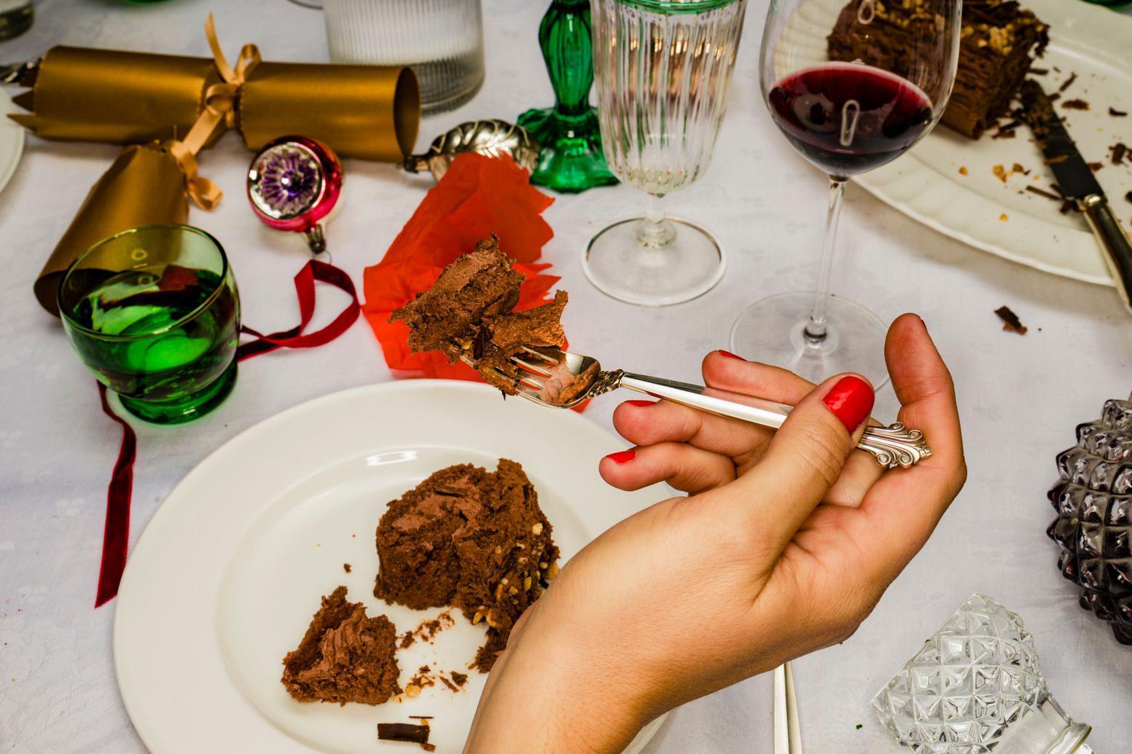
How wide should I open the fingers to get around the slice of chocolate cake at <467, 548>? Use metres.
around 0.069 metres
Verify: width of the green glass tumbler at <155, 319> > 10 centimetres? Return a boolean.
false
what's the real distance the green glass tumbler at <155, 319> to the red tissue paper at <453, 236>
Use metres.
around 0.134 metres
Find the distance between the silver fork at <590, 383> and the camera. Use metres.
around 0.436 metres
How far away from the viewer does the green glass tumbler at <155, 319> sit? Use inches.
around 20.1 inches
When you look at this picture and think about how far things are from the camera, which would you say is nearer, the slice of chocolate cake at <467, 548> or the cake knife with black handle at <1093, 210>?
the slice of chocolate cake
